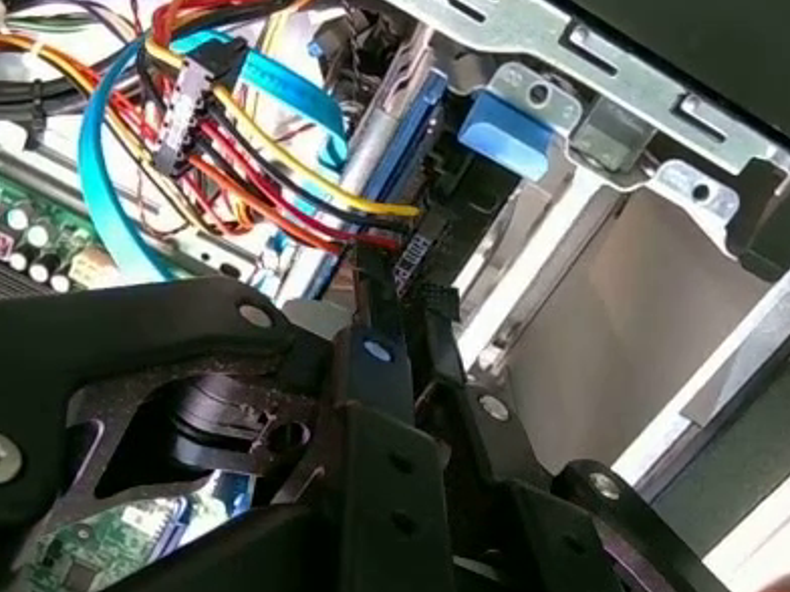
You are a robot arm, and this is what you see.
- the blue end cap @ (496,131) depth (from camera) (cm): 14
